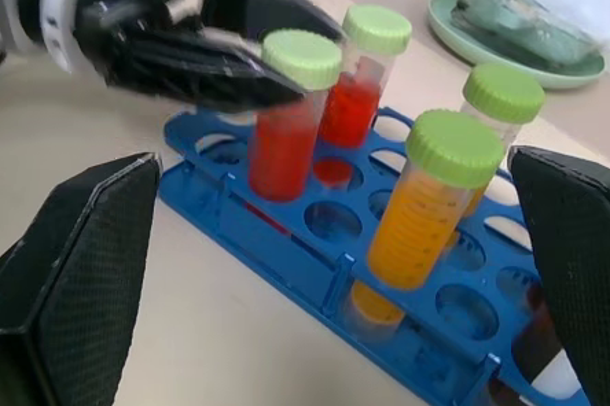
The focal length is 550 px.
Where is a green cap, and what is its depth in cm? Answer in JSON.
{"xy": [451, 144], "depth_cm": 18.6}
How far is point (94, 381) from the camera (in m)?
0.070
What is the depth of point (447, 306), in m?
0.234
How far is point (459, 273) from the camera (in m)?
0.236
